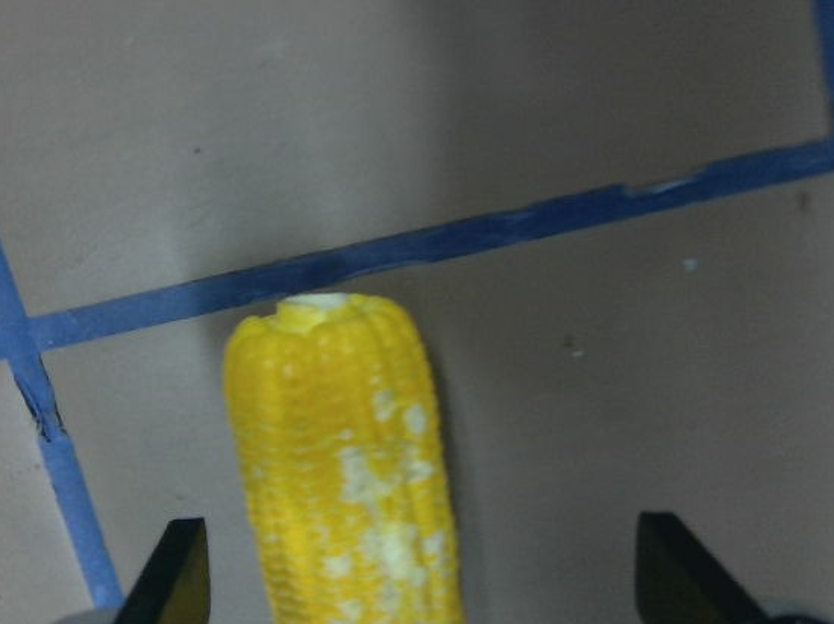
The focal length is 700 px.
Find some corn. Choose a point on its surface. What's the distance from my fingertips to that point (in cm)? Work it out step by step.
Where the fingertips would meet: at (416, 533), depth ~ 16.0 cm
Corn: at (329, 388), depth ~ 16.2 cm
Forward = object depth - fingertip depth = 16.2 - 16.0 = 0.2 cm
Right of the fingertips ~ -2.0 cm
Down from the fingertips ~ -3.3 cm
Distance = sqrt(forward**2 + right**2 + down**2) = sqrt(0.2**2 + (-2.0)**2 + (-3.3)**2) = 3.9 cm
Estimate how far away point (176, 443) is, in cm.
20.7
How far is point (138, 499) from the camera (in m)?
0.211
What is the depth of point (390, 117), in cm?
18.8
